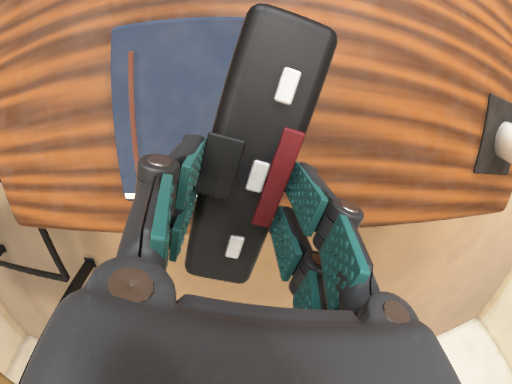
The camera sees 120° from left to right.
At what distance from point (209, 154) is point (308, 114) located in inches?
2.17

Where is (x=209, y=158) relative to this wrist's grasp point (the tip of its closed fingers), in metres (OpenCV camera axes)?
(-0.016, -0.023, -0.006)

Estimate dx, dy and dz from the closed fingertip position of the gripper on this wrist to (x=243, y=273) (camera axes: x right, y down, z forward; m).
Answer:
(-0.001, 0.052, 0.036)

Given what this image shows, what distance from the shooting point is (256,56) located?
0.341 ft

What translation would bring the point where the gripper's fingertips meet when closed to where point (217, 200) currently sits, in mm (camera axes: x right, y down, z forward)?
(-14, -1, 8)

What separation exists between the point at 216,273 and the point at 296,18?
164 millimetres

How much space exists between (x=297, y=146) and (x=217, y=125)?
43mm

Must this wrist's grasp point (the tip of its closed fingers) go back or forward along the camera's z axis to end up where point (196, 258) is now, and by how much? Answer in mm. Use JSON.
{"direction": "forward", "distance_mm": 27}

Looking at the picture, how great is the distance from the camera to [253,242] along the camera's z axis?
0.500 ft

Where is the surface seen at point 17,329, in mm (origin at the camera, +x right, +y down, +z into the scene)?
(-2534, 1461, 1377)

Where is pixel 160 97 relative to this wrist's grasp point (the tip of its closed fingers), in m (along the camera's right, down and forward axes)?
(-0.114, -0.126, 0.149)

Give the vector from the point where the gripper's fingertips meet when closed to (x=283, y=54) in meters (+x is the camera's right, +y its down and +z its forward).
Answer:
(0.021, -0.072, -0.025)

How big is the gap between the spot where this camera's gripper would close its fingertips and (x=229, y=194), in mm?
9

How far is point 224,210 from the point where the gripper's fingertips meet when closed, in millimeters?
17

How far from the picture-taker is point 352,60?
0.959 ft

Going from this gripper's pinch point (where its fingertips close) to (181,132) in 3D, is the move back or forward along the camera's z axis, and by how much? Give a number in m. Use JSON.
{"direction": "forward", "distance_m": 0.172}

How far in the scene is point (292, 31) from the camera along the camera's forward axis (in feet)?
0.324

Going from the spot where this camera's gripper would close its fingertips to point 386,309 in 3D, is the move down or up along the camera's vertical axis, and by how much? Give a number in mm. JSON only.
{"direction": "down", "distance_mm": 21}

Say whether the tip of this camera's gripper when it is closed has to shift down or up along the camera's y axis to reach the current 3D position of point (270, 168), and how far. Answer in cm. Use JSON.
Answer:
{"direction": "up", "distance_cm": 1.8}

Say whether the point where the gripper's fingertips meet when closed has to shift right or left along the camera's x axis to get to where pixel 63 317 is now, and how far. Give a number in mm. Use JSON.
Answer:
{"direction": "left", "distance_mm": 19}
